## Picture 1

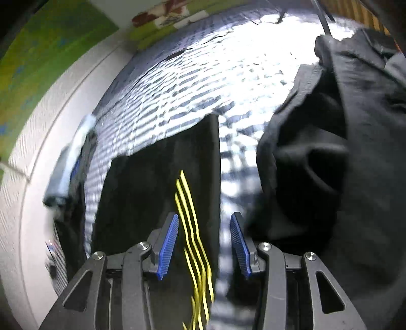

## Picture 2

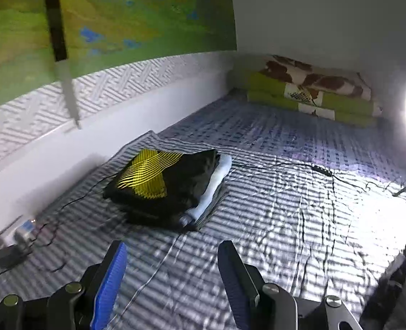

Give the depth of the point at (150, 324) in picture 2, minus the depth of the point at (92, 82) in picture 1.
-41.1 cm.
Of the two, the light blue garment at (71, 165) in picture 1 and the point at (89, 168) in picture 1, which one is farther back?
The point at (89, 168) in picture 1.
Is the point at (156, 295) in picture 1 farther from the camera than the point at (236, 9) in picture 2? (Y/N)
N.
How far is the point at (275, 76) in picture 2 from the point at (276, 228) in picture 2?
108.8 cm.
